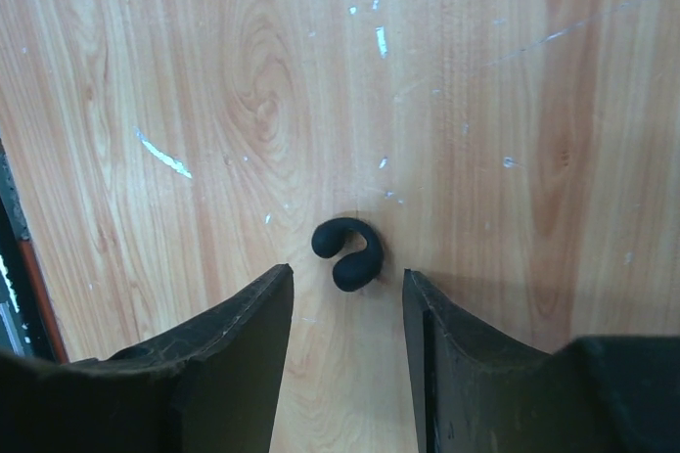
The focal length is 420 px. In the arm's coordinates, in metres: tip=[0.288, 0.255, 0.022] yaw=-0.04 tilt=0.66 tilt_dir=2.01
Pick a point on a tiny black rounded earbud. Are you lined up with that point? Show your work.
Tiny black rounded earbud: pixel (356, 270)
Where the gripper would land, going straight down: (348, 277)
Offset right in the picture ≈ 0.003 m
Offset up in the picture ≈ 0.003 m
Picture right, in the arm's axes = (cos(yaw), sin(yaw)) = (cos(-0.04), sin(-0.04)) = (0.999, -0.040)
Picture up, in the arm's axes = (-sin(yaw), cos(yaw)) = (0.040, 0.999)
Move = offset right × picture right + offset up × picture up = 0.003 × (0.999, -0.040) + 0.003 × (0.040, 0.999) = (0.003, 0.003) m
Target = tip + move = (0.288, 0.255) + (0.003, 0.003) = (0.291, 0.258) m
Length of the move = √(0.003² + 0.003²) = 0.004 m
Lined up (within 0.02 m)? 0.004 < 0.02, so yes
